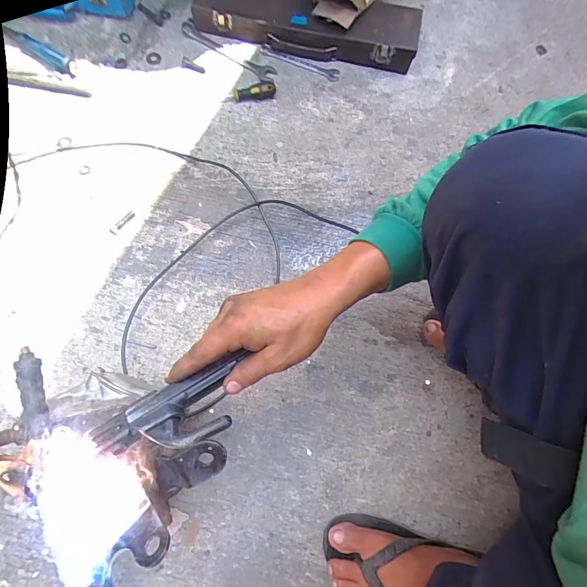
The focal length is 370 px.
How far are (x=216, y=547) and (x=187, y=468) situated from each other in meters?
0.20

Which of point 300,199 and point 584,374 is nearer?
point 584,374

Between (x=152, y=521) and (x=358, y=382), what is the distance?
32.3 centimetres

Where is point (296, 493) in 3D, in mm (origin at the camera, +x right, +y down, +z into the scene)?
(4, 271, 501)

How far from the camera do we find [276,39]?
76.8 centimetres

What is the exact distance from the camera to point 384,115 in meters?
0.72

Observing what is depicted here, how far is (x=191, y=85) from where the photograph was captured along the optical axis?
28.57 inches

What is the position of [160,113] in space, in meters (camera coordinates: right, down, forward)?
(-0.252, -0.340, 0.702)

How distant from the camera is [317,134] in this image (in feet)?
2.28

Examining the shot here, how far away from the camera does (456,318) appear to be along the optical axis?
0.24 m

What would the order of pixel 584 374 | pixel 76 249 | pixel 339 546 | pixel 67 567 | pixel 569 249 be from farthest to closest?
pixel 76 249 > pixel 339 546 > pixel 67 567 > pixel 584 374 > pixel 569 249

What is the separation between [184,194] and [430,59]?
590 mm

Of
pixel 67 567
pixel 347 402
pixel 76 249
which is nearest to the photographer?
pixel 67 567

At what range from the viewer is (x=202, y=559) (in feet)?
1.57

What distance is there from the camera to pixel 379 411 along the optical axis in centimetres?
53.6

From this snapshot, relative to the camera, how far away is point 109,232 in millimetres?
607

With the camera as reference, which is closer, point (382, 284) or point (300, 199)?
point (382, 284)

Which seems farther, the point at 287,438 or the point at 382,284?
the point at 287,438

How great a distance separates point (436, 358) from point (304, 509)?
28.5 cm

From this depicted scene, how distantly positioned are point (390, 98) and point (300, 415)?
0.62 meters

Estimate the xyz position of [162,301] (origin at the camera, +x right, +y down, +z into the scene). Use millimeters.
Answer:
(-205, 13, 578)

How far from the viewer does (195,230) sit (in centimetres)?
61.5
